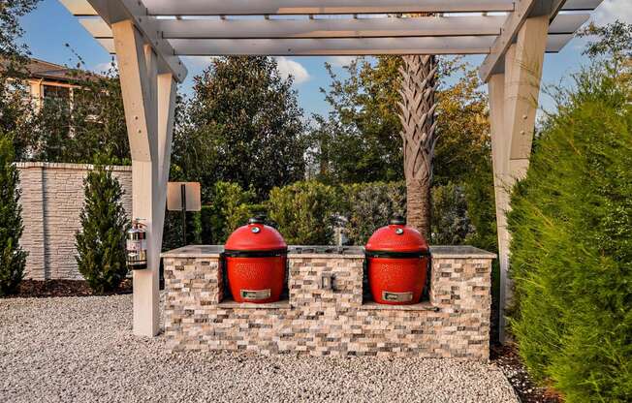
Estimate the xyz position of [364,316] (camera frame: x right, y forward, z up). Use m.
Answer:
(0.44, 4.17, -1.04)

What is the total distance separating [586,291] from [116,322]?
496 centimetres

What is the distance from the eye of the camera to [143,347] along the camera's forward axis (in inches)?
176

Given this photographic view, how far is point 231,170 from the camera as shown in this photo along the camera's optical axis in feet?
52.9

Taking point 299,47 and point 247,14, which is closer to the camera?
point 247,14

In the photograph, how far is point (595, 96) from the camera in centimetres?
278

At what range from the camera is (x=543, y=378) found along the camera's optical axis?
3.21 metres

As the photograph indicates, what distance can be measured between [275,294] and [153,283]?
54.0 inches

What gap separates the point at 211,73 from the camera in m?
16.7

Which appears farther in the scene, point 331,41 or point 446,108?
point 446,108

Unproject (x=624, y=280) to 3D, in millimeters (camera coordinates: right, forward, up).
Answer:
(1362, 2029, -349)

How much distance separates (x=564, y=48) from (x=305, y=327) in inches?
180

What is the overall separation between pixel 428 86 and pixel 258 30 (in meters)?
3.21

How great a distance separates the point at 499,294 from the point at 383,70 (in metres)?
11.6

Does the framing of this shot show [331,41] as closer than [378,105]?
Yes

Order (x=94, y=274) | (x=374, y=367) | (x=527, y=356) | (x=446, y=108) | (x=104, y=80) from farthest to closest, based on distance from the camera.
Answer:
(x=446, y=108) → (x=104, y=80) → (x=94, y=274) → (x=374, y=367) → (x=527, y=356)

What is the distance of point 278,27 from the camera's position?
508cm

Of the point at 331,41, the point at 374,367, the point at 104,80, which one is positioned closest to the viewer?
the point at 374,367

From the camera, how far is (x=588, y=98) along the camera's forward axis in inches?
110

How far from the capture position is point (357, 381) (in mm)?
3635

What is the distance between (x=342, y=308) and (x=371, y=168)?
11974 millimetres

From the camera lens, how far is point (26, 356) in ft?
14.1

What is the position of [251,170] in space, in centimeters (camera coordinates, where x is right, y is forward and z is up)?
(-225, 1608, 110)
